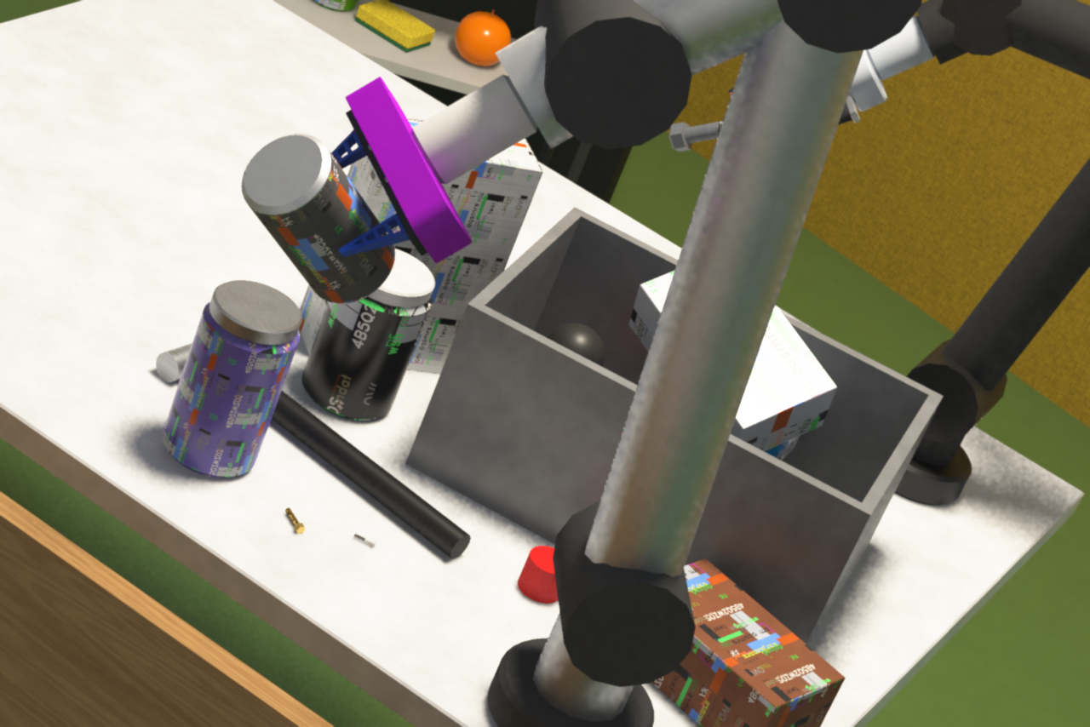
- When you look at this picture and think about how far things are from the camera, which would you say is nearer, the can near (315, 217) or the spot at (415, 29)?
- The can near (315, 217)
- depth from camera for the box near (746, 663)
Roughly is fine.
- Roughly 2.2 metres
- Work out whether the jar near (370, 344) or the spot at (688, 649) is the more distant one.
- The jar near (370, 344)
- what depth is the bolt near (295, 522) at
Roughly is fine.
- Roughly 2.2 metres
